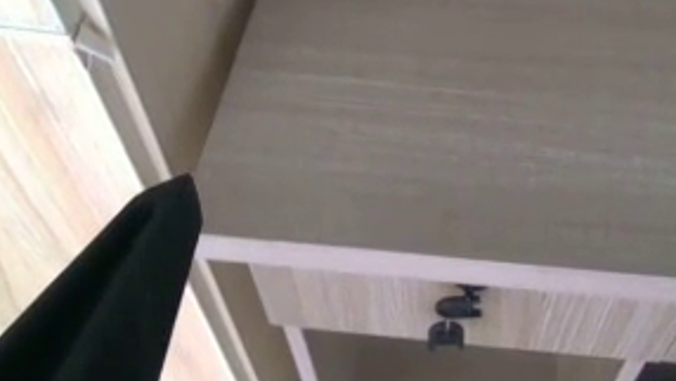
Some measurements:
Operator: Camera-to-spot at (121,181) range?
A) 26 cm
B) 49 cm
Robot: B
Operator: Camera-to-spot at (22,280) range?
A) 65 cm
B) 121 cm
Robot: A
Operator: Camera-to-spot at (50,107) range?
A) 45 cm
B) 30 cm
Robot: A
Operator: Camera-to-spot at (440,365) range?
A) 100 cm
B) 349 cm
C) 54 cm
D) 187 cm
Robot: A
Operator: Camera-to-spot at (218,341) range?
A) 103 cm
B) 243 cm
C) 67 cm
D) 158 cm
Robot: C
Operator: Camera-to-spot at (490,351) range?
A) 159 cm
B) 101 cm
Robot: B
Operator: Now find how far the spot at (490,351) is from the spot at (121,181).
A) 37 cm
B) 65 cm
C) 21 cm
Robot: B
